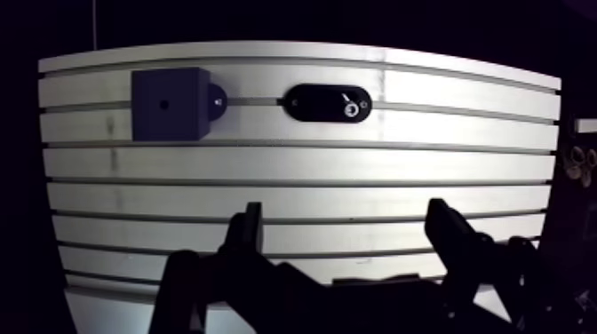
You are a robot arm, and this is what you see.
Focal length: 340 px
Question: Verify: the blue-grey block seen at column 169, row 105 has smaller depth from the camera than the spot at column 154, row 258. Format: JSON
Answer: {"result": true}

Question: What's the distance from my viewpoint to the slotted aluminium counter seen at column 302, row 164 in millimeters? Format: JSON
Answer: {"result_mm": 420}

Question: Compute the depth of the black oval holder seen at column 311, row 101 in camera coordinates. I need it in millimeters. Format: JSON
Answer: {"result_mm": 392}

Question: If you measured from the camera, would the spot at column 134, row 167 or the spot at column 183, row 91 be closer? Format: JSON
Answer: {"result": "spot at column 183, row 91"}

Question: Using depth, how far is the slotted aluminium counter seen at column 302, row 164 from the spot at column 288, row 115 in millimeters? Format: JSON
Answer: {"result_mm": 64}

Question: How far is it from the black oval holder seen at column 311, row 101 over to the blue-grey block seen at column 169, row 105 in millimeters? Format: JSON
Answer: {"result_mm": 162}

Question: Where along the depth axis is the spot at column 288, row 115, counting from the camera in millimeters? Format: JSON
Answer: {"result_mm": 407}

